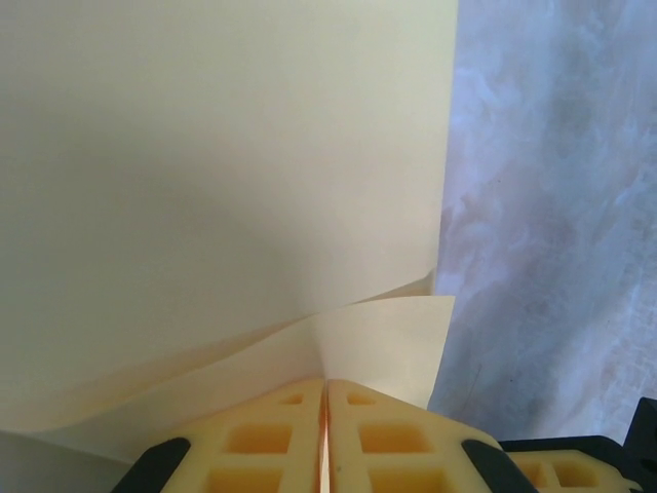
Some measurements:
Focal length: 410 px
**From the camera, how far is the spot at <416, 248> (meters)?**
0.107 m

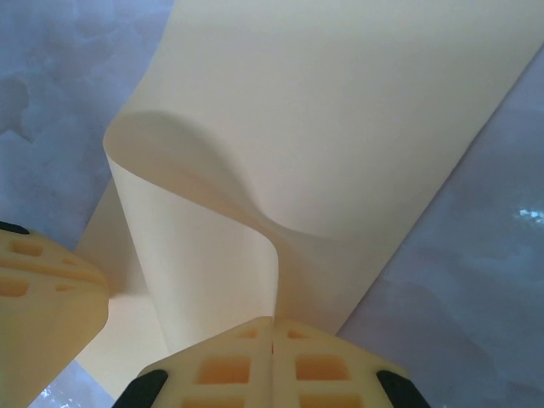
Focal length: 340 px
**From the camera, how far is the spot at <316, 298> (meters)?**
0.093 m

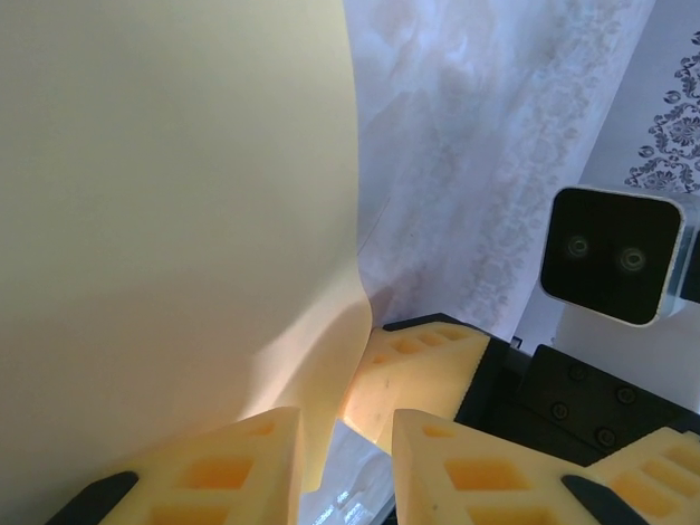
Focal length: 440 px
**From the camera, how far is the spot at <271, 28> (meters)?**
0.071 m

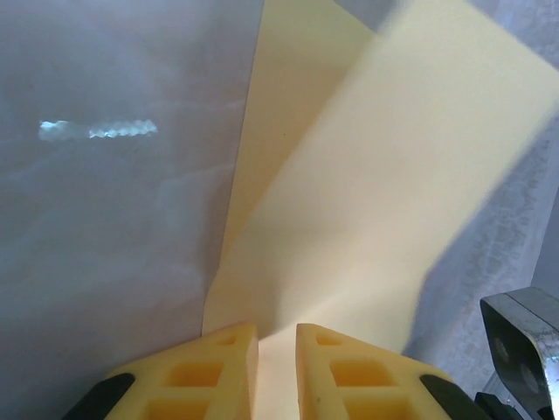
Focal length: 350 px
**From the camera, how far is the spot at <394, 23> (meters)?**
0.105 m

